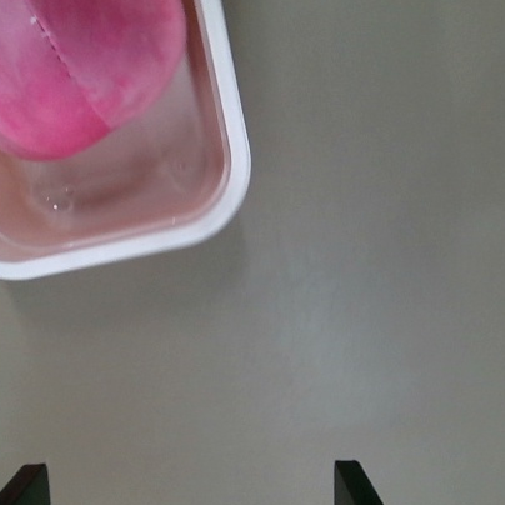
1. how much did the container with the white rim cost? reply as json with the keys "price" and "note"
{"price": null, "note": "can't tell the price from the photo"}
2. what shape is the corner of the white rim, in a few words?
smoothly rounded
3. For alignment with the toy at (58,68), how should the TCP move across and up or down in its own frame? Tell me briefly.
4.0 inches left and 7.7 inches up, roughly.
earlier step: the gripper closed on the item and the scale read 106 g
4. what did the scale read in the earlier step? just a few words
it read 106 g
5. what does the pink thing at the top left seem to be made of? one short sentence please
it seems to be made of soft, plush fabric.
